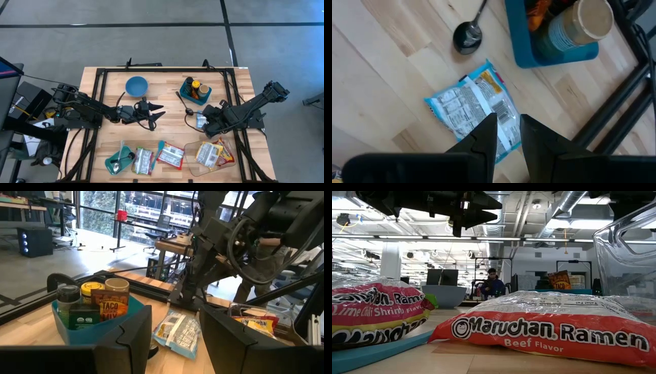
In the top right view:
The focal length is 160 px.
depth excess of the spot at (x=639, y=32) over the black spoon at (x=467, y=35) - 12.2 centimeters
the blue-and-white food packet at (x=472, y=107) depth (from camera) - 22.5 centimeters
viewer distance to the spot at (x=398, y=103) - 23.6 centimeters
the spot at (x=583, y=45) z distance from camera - 22.2 centimeters
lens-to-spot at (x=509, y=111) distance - 24.6 centimeters
